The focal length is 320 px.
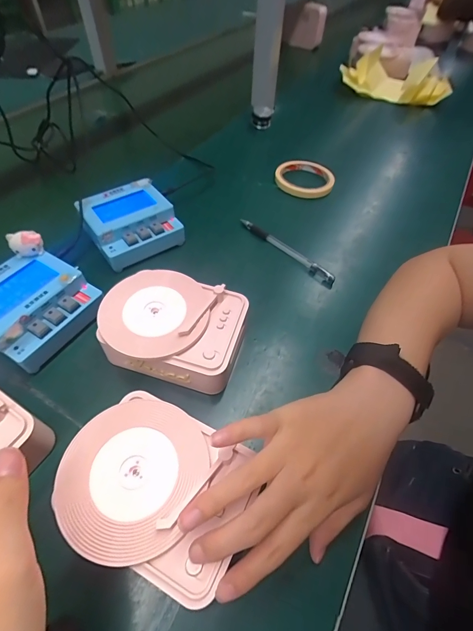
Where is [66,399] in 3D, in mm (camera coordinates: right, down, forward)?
(-159, 78, 301)

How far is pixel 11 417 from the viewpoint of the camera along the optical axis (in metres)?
0.25

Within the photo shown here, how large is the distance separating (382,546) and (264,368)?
233 mm

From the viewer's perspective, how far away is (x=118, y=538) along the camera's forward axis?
199 mm

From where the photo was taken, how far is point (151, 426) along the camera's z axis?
242 mm

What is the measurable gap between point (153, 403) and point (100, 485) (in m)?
0.06

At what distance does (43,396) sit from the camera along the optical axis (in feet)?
0.98

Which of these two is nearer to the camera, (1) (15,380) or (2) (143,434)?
(2) (143,434)

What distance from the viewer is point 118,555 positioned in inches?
7.64

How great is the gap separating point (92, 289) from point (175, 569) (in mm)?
260

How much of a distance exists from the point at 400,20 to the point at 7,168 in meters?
1.34

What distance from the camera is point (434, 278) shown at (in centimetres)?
32.8

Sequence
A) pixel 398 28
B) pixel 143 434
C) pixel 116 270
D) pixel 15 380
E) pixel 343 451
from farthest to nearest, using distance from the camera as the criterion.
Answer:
pixel 398 28, pixel 116 270, pixel 15 380, pixel 143 434, pixel 343 451

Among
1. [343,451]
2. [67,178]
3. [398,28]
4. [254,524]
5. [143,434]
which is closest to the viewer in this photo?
[254,524]

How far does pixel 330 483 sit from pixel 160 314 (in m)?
0.20

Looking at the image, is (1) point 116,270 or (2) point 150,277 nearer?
(2) point 150,277

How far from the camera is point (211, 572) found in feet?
0.65

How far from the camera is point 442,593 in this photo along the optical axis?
1.050 feet

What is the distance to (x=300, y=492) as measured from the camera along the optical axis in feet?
0.65

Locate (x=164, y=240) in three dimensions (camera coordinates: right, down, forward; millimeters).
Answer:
(-90, -94, 403)

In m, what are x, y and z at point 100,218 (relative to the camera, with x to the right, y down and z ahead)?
(-0.163, -0.116, 0.385)

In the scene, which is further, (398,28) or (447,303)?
(398,28)

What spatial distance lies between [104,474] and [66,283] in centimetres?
19.2
